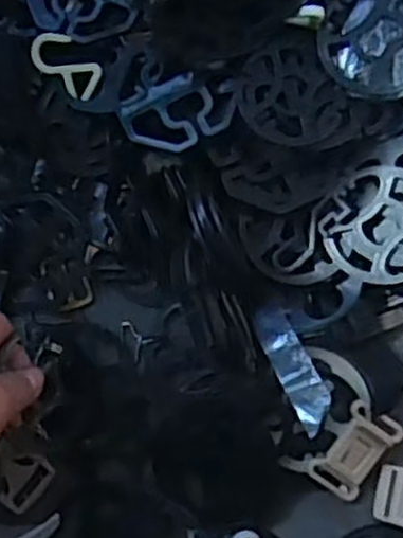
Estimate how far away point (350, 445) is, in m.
0.418
